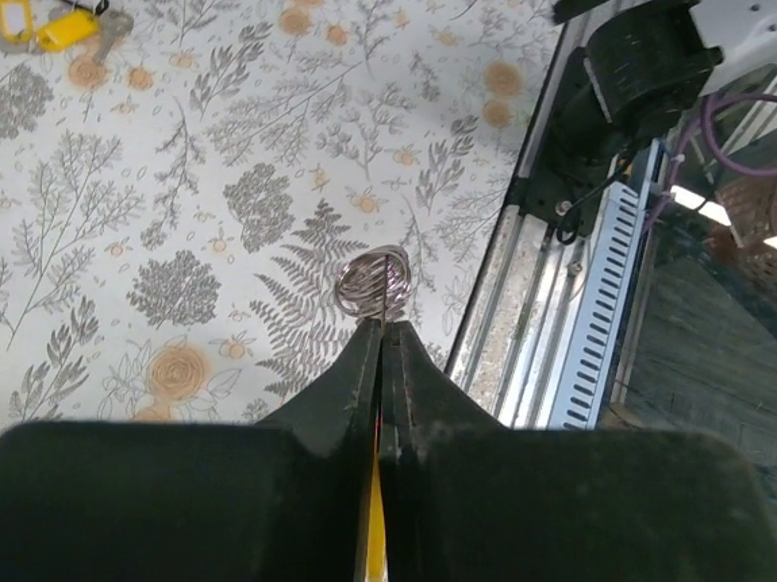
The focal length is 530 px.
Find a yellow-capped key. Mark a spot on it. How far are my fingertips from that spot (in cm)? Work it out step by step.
Where the fingertips would meet: pixel (379, 331), depth ≈ 14.9 cm
Yellow-capped key: pixel (79, 24), depth ≈ 41.8 cm
Forward = object depth − fingertip depth = 41.8 − 14.9 = 26.9 cm
Right of the fingertips ≈ -24.8 cm
Down from the fingertips ≈ -21.2 cm
Straight-line distance = √(forward² + right² + down²) = √(26.9² + (-24.8)² + (-21.2)²) = 42.3 cm
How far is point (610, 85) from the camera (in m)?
0.390
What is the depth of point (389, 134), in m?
0.460
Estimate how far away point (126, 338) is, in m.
0.365
